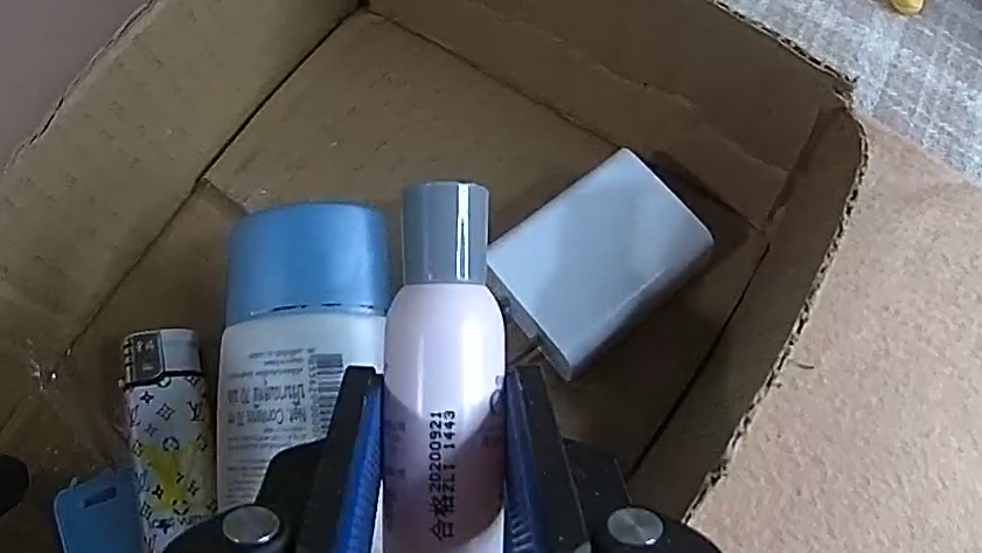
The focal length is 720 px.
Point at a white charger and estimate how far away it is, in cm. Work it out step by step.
Position in the image: (615, 242)
Edges: (549, 203), (643, 312)
Span in pixels = sqrt((643 - 549)^2 + (312 - 203)^2) = 144 px
Physical span ≈ 3.4 cm
Distance = focal length * physical span / span in pixels = 720 * 3.4 / 144 = 17.0 cm
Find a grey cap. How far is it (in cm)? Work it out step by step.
Position in the image: (440, 216)
Edges: (445, 181), (445, 282)
Span in pixels = 282 - 181 = 101 px
Physical span ≈ 1.6 cm
Distance = focal length * physical span / span in pixels = 720 * 1.6 / 101 = 11.4 cm
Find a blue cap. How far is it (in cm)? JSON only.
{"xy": [292, 254], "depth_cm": 17.1}
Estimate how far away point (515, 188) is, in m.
0.200
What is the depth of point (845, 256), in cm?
18.2
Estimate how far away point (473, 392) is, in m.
0.110
